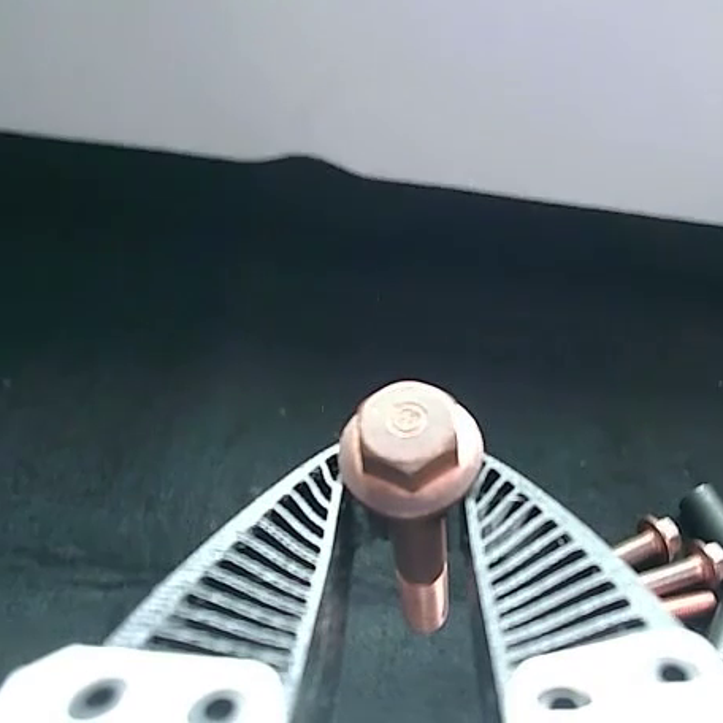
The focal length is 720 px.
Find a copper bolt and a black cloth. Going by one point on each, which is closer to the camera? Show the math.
Copper bolt: pixel (657, 541), depth ≈ 31.6 cm
Black cloth: pixel (187, 317), depth ≈ 35.5 cm
Depths: 31.6 < 35.5
Closer to the camera: copper bolt
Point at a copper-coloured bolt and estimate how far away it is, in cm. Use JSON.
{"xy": [706, 565], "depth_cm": 31.2}
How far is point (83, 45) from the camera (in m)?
0.419
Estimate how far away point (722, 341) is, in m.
0.437
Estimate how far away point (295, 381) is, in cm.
33.7
